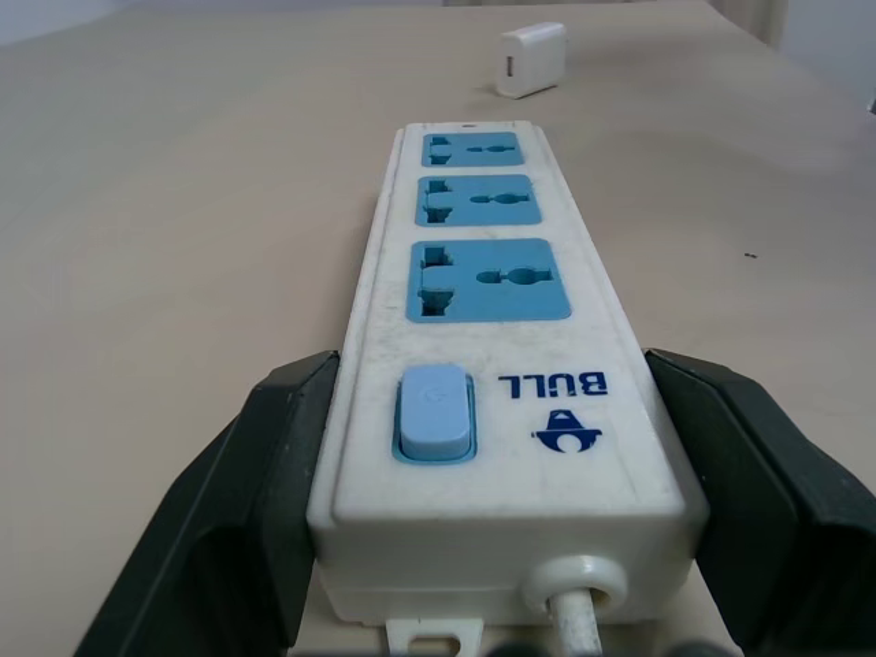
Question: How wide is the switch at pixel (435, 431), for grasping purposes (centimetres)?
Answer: 1.1

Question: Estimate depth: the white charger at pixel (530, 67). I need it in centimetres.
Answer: 31.5

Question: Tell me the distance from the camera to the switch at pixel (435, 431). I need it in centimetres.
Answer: 8.0

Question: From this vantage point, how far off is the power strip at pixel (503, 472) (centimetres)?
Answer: 7.9

